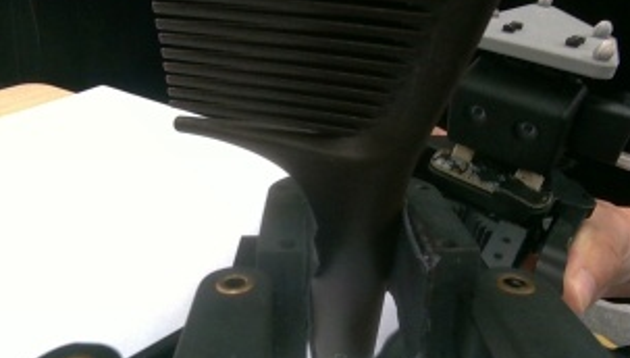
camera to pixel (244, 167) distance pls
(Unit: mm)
433 millimeters
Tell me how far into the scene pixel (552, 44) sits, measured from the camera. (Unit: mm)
175 millimeters
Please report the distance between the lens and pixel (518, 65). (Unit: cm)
18.5 centimeters
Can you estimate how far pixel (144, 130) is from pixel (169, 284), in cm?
23.4 centimeters
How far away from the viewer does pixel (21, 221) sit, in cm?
29.6 centimeters
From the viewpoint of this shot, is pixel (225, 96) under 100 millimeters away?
Yes
